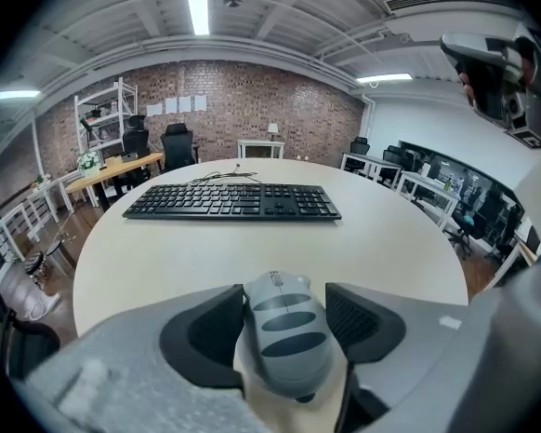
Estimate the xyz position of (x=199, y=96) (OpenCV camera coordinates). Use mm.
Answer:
(-1360, -2205, 1983)

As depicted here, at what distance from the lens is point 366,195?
1.307 feet

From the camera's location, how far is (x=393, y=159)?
2.62 meters

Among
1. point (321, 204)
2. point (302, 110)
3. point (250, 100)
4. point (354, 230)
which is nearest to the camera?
point (354, 230)

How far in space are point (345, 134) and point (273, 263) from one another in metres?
4.63

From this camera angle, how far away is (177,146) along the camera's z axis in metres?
1.87

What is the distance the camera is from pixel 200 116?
2.20m

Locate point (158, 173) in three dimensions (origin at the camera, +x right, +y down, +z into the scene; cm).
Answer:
(-232.3, -87.2, 243.4)

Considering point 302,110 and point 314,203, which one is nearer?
point 314,203

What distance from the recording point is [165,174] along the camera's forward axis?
507 millimetres

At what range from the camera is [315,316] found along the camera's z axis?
0.217 ft

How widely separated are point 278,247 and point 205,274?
0.10m

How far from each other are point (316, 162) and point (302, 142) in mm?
751

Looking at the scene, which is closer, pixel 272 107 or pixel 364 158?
pixel 364 158

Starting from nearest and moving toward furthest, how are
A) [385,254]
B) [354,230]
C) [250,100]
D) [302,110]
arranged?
[385,254], [354,230], [250,100], [302,110]

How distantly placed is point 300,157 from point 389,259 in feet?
12.01

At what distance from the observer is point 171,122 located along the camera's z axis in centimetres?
204.9

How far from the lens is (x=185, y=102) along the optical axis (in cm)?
195.6

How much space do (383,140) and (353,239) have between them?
15.155ft

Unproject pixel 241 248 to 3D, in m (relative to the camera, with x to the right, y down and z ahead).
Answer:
(-0.040, 0.043, 0.188)

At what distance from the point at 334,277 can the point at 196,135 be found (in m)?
3.15

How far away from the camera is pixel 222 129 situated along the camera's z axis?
8.135 feet

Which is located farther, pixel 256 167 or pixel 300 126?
pixel 300 126
